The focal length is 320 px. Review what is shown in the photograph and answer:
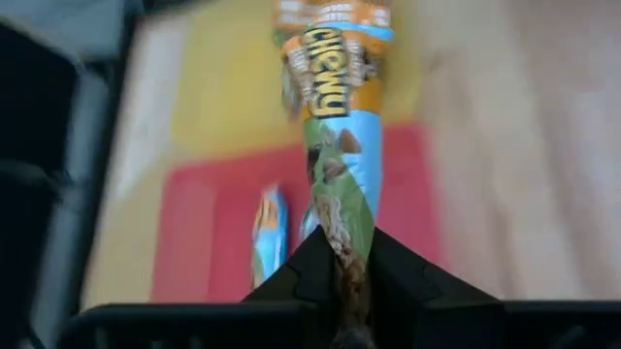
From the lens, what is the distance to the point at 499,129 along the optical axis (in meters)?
0.267

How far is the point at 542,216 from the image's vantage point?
0.779ft

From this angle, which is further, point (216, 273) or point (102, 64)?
point (102, 64)

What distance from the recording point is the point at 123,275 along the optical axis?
397 millimetres

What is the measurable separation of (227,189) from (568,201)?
31.1 cm

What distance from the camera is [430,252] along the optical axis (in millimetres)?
261

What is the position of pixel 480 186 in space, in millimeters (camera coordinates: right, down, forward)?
(140, 7, 261)

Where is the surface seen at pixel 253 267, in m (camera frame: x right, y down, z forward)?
(-0.057, 0.086, 0.304)

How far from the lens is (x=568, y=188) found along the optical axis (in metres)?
0.235

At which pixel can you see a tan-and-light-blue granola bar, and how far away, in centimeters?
(335, 116), 9.7 centimeters

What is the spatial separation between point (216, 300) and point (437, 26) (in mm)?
365

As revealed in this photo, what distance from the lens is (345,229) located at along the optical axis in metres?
0.085

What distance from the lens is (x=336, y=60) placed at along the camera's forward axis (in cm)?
10.1

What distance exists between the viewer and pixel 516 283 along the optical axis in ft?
0.763

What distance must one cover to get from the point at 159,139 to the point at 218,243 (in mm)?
194

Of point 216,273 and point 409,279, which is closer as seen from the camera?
point 409,279

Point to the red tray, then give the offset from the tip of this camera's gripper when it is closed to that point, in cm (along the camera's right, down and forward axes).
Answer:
(205, 233), offset (-13.2, 4.4, 24.6)

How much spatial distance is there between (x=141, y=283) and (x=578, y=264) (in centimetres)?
43.5

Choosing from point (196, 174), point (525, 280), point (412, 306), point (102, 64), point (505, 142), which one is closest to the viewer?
point (412, 306)
